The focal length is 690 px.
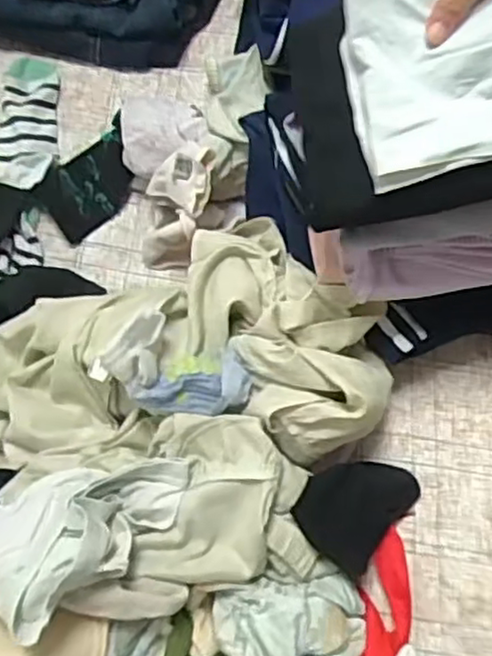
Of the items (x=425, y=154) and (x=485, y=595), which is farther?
(x=485, y=595)

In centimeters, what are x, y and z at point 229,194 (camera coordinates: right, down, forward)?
(-1.7, -13.8, 70.5)

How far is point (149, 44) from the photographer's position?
74.6cm

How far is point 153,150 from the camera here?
692mm

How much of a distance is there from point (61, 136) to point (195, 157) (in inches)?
8.12

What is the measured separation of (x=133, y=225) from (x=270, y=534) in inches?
13.48

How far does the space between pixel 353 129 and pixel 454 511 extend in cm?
37.3

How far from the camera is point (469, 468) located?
0.65m

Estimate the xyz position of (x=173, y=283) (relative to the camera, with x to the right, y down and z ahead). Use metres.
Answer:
(-0.072, -0.048, 0.721)

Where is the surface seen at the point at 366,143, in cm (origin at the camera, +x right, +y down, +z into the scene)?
(8.1, -12.5, 45.2)

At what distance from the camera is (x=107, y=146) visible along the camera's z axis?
0.74 m

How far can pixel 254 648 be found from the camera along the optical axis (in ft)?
1.89

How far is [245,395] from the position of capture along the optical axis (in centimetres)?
58.5

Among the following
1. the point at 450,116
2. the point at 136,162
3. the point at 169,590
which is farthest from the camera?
the point at 136,162

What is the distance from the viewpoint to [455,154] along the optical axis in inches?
16.83

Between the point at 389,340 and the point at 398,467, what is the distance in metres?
0.13

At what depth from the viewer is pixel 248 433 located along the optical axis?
1.894ft

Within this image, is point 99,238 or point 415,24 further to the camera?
point 99,238

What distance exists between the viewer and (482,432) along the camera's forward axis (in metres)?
0.66

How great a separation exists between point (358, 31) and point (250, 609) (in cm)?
45.8

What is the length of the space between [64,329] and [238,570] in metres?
0.25

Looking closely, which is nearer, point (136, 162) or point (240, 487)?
point (240, 487)

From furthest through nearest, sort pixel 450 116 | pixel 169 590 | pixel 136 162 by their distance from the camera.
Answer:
pixel 136 162 > pixel 169 590 > pixel 450 116
